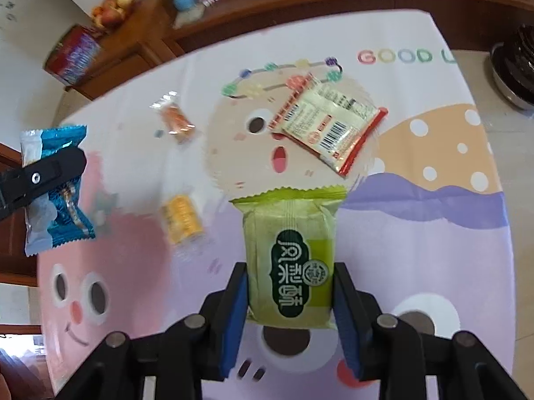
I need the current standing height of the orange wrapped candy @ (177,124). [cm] 2.0
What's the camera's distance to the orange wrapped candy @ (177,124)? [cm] 26.1
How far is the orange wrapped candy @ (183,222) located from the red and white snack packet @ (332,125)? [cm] 15.6
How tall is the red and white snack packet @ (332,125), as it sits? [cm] 1.6
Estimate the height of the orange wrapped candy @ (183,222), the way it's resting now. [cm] 1.7
